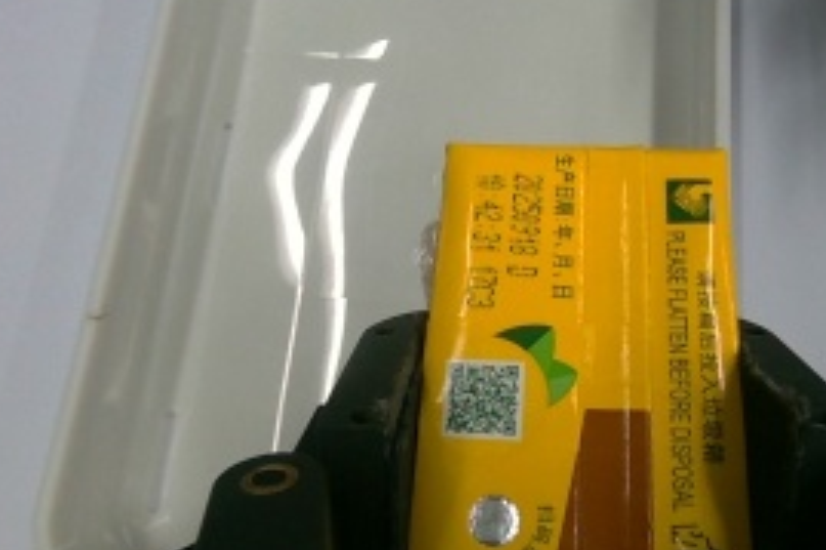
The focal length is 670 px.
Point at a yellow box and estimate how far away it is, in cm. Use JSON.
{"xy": [578, 539], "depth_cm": 8.0}
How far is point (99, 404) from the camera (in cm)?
21.8
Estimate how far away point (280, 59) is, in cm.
28.2
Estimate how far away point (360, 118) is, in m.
0.27
